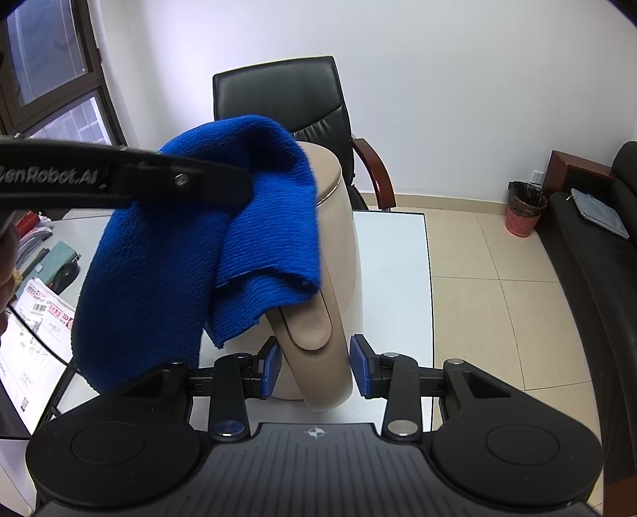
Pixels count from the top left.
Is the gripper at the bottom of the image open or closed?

The gripper is open.

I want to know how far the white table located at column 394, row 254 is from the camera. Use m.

0.436 metres.

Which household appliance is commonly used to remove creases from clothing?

A clothes iron.

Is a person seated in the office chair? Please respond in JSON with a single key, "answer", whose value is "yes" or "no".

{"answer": "no"}

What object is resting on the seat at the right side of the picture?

It is a flat, silver-grey object that resembles a closed laptop.

